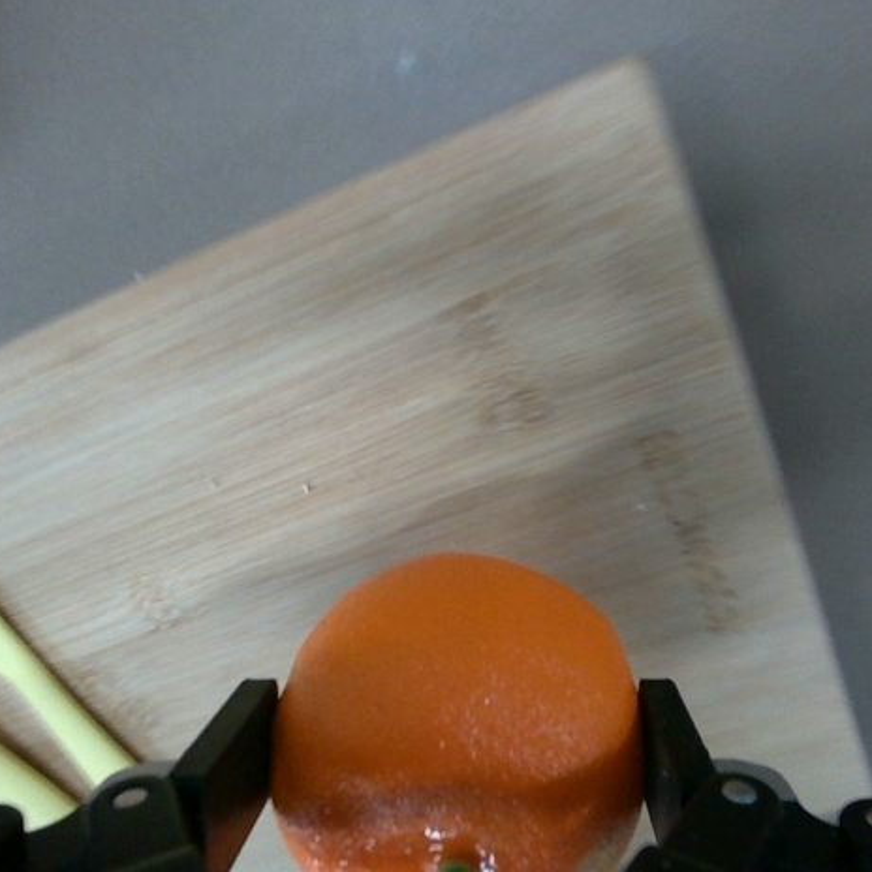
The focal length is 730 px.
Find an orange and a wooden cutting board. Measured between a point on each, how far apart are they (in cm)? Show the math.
Orange: pixel (457, 731), depth ≈ 12.4 cm
Wooden cutting board: pixel (474, 354), depth ≈ 18.1 cm
Offset in the image plane ≈ 7.0 cm
Depth offset = 18.1 - 12.4 = 5.7 cm
Total distance = √(offset in the image plane² + depth offset²) = √(7.0² + 5.7²) = 9.0 cm
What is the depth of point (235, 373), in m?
0.18
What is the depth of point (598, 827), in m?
0.13
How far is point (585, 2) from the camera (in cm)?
16.2
